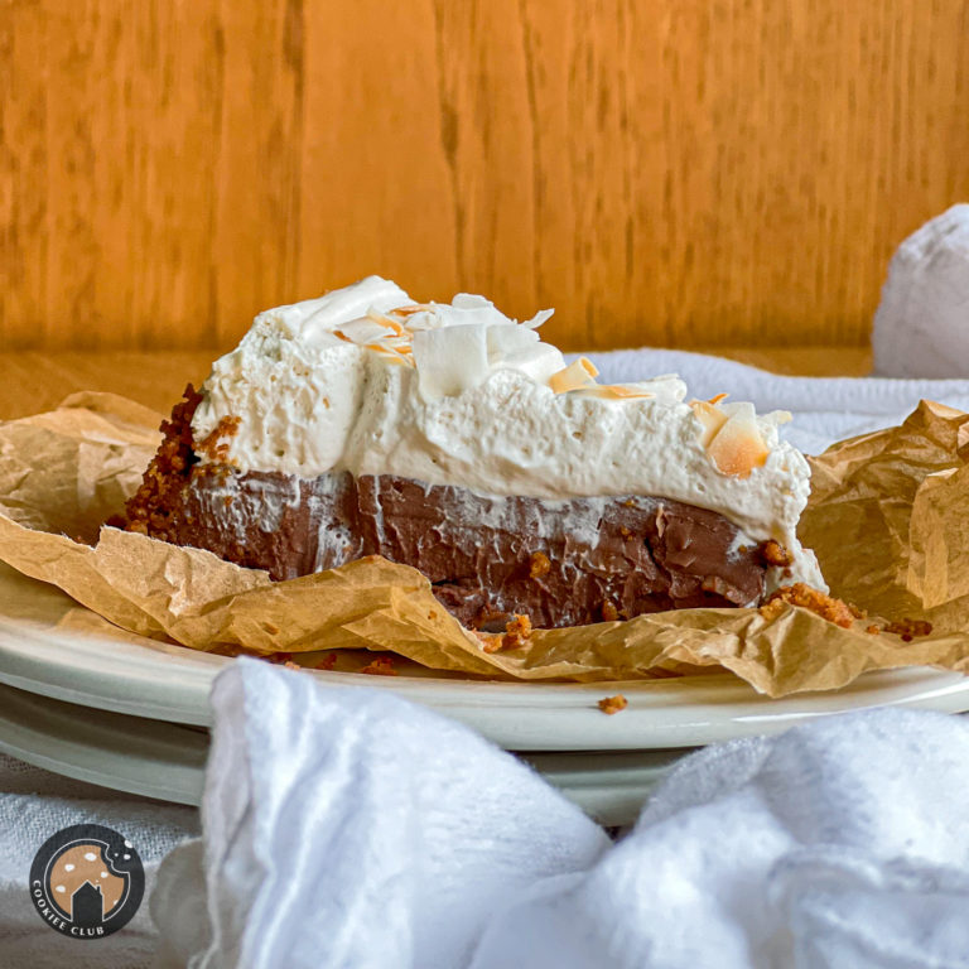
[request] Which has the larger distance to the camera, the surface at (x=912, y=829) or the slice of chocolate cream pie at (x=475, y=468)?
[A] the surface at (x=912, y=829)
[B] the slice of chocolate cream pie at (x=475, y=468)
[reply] [B]
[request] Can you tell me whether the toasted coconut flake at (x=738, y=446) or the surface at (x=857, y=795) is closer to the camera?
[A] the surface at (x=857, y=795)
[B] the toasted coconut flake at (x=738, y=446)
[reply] [A]
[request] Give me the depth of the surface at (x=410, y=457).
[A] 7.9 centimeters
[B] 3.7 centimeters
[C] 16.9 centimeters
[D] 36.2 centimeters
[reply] [D]
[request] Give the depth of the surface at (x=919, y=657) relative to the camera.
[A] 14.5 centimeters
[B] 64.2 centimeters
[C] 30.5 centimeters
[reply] [C]
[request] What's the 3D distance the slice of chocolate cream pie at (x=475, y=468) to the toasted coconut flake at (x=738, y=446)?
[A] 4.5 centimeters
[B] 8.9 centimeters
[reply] [A]
